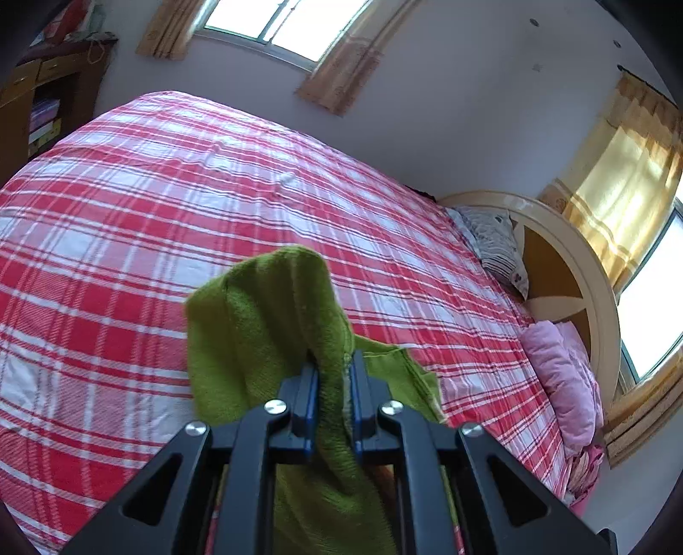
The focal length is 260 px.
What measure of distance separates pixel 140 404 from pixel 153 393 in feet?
0.052

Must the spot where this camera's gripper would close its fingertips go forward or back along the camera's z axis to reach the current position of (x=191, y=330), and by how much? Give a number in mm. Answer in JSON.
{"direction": "forward", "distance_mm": 41}

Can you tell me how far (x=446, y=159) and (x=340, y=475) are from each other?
2.318 m

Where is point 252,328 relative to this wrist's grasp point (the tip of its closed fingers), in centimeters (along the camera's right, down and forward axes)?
(-4.4, -1.4, 0.8)

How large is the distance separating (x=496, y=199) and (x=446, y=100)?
0.975m

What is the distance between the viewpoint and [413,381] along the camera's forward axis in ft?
1.059

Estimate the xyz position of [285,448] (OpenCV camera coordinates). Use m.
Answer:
(-0.014, 0.046, 0.066)

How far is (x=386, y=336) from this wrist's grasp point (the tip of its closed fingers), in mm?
271

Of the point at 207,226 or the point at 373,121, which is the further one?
the point at 373,121

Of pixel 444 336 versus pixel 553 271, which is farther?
pixel 553 271

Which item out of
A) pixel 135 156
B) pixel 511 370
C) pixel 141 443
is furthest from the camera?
pixel 511 370

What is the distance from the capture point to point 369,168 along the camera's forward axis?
1157 millimetres

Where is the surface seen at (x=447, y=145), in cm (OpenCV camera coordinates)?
(99.8, -126.9, 186.5)

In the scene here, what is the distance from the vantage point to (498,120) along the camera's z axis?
1.401 metres

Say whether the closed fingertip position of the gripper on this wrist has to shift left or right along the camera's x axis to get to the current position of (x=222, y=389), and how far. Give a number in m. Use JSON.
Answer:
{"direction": "left", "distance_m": 0.074}

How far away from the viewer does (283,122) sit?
1570 mm

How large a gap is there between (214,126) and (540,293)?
1.601 metres

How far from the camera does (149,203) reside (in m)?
0.290

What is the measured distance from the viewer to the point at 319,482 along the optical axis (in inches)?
3.37

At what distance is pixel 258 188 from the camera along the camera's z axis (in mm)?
475

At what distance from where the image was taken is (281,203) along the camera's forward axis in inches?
18.77

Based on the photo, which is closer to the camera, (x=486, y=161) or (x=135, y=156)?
(x=135, y=156)

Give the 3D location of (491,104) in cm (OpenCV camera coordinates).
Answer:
(130.9, -153.7, 143.6)

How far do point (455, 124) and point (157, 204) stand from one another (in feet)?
7.625

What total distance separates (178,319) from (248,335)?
0.138 metres

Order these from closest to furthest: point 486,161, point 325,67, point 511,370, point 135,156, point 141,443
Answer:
point 141,443
point 135,156
point 511,370
point 325,67
point 486,161

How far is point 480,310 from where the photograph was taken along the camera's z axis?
69.9 centimetres
